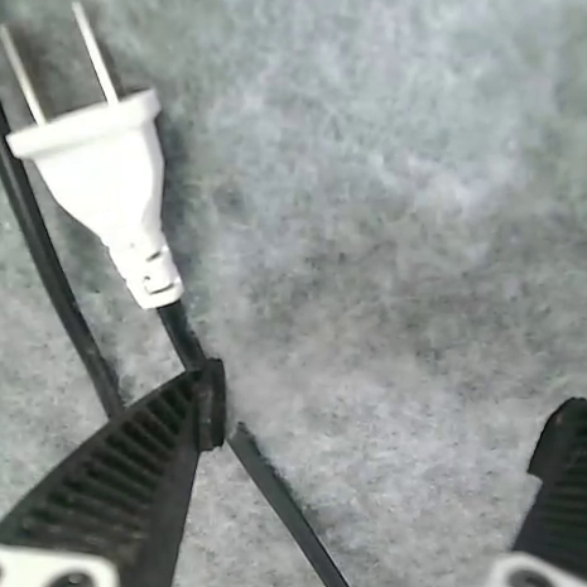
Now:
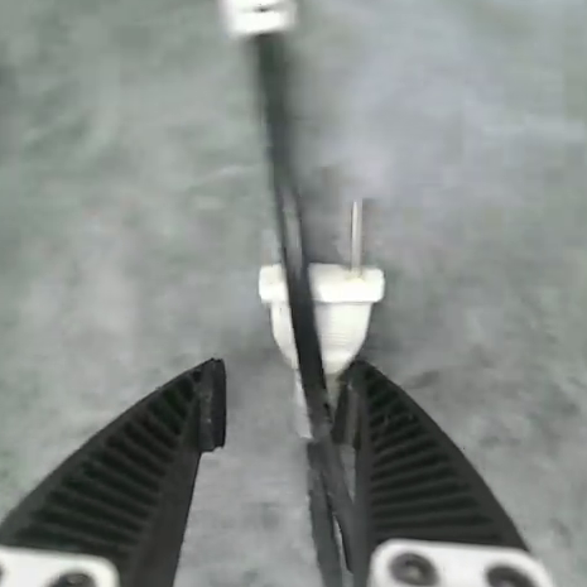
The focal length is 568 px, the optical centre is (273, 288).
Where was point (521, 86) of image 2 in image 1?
out of view
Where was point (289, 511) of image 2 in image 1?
[124, 367]
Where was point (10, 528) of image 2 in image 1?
on the gripper
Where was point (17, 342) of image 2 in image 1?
out of view
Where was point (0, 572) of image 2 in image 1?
on the gripper
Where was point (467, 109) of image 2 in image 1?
out of view
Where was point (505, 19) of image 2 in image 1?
out of view
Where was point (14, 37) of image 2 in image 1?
out of view
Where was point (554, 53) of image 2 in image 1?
out of view
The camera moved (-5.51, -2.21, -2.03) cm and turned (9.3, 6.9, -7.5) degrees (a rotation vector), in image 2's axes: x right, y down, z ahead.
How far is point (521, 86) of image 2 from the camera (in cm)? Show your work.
In image 1: out of view, so can't triangulate
Depth ≈ 10.6 cm
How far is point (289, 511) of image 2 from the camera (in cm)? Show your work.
In image 1: (124, 367)
Lens distortion: small
Corrected for the turn = (124, 367) rotated by (-9.3, -6.9, 7.5) degrees = (25, 443)
Parallax in x = 25 - 289 = -264 px
Pixels from centre = 25 - 273 = -248 px
Depth = (focal length * move right - pixels from centre * move ahead) / parallax = (568 * (-5.51) - (-248) * (-2.03)) / (-264) = (-3129.68 - 503.44) / (-264) = -3633.12 / (-264) = 13.8 cm
